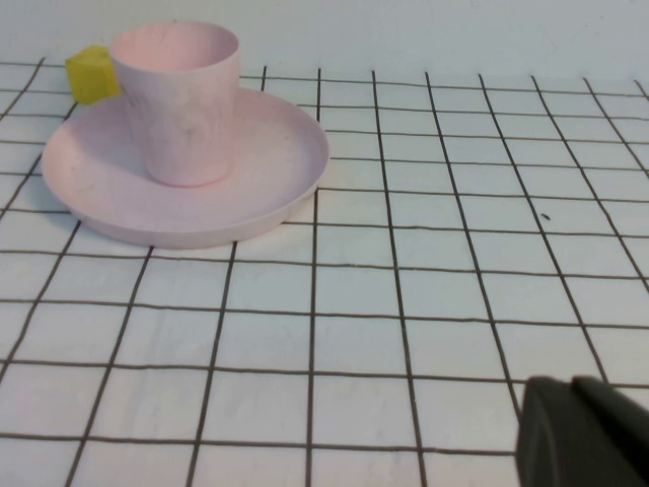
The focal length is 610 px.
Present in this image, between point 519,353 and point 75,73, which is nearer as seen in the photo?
point 519,353

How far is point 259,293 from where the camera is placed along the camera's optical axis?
373mm

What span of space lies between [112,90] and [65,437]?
306mm

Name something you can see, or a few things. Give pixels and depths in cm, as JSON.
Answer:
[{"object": "cup", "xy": [184, 101], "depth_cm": 37.4}, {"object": "plate", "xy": [279, 167], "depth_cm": 45.5}, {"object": "yellow cube", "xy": [89, 74], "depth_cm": 49.6}]

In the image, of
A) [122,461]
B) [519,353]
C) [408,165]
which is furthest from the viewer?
[408,165]

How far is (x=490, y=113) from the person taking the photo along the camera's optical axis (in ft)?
1.829

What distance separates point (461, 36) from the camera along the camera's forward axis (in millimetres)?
583

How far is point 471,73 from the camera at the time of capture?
61.1cm

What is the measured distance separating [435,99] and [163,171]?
0.273 m

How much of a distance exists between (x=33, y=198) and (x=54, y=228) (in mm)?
37

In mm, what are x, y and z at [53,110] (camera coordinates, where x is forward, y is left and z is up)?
(516, 220, 117)

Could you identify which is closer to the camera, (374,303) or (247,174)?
(374,303)

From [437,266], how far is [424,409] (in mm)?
108

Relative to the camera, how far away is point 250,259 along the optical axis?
0.393 m

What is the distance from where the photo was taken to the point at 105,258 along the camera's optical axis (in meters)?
0.388

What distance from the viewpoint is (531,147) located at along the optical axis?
0.517 meters

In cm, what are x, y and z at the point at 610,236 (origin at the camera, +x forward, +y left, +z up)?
(43.4, -20.7, 1.0)

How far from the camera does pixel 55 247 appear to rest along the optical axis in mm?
392
